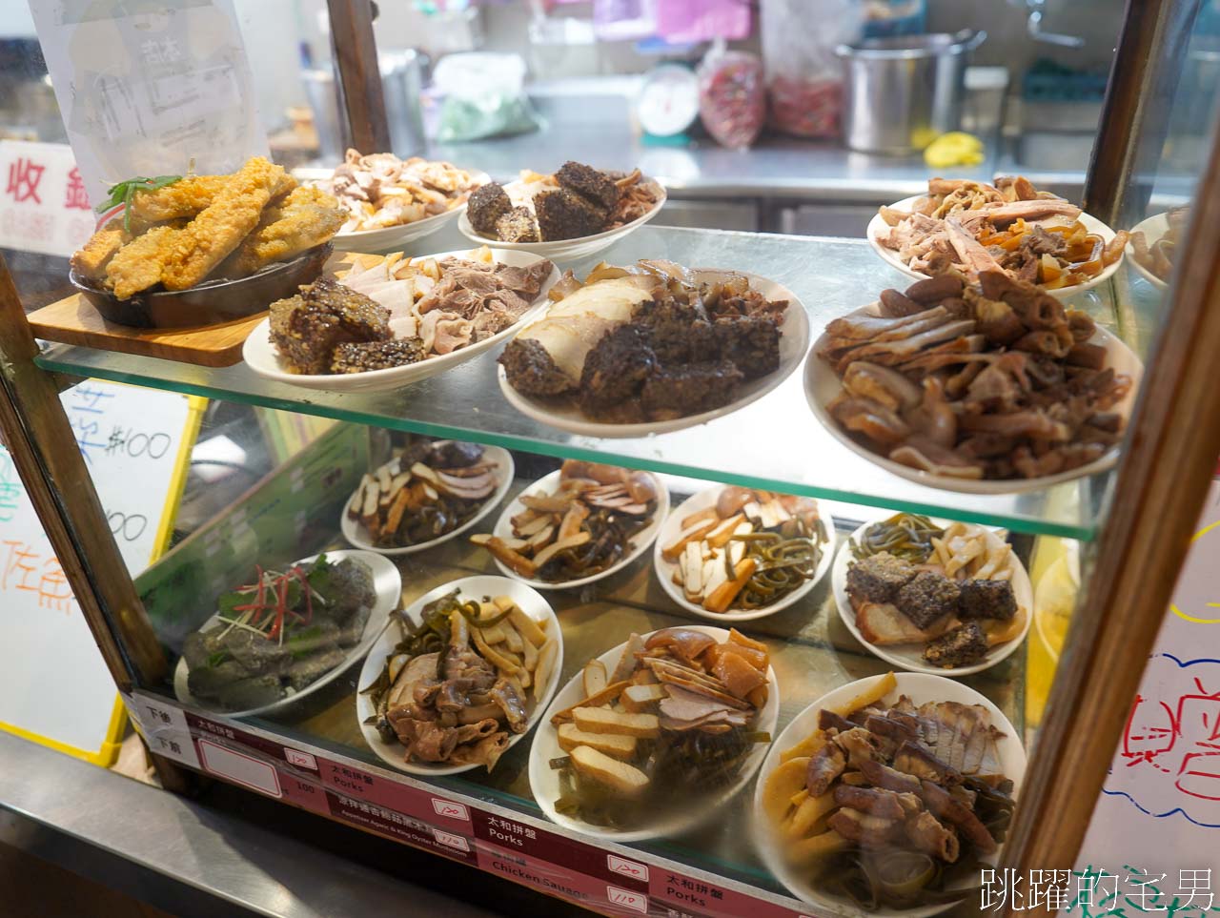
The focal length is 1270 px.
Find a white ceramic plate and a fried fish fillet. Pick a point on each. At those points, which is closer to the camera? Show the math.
White ceramic plate: at (984, 486), depth ≈ 71.4 cm
Fried fish fillet: at (188, 198), depth ≈ 94.9 cm
Comparison: 71.4 < 94.9
Closer: white ceramic plate
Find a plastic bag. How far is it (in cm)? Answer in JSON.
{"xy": [482, 96], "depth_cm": 227.8}
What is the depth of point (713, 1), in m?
2.168
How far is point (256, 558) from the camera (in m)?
1.220
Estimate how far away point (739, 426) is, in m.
0.807
